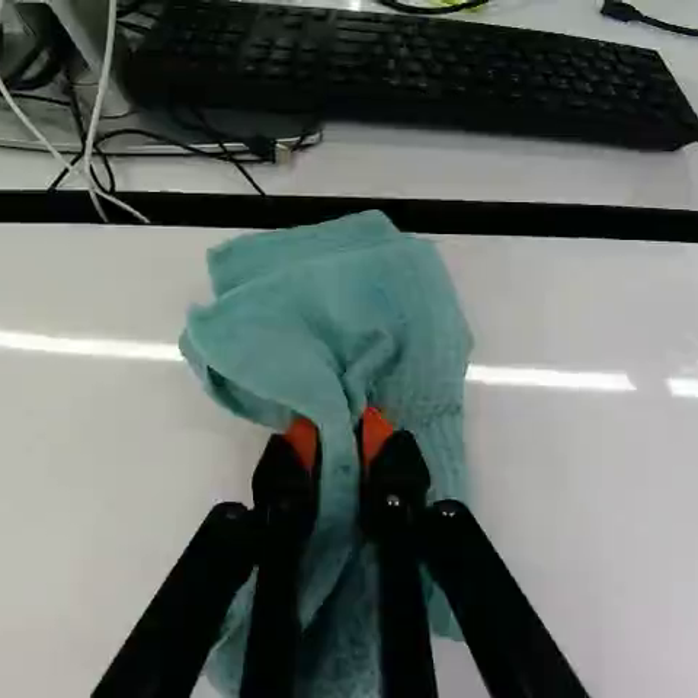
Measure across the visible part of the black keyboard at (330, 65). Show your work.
Actual size ~ 43.5 cm
Edge pixels: (134, 49), (685, 96)
Apparent size = sqrt((685 - 134)**2 + (96 - 49)**2) = 553 px
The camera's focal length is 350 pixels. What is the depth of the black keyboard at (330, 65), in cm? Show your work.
Distance from the camera = focal length * actual size / apparent size = 350 * 43.5 / 553 = 27.5 cm
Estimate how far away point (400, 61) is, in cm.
26.6
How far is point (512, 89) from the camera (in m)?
0.259
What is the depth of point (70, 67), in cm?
24.4
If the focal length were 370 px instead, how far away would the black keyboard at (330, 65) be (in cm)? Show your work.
Distance from the camera = focal length * actual size / apparent size = 370 * 43.5 / 553 = 29.1 cm
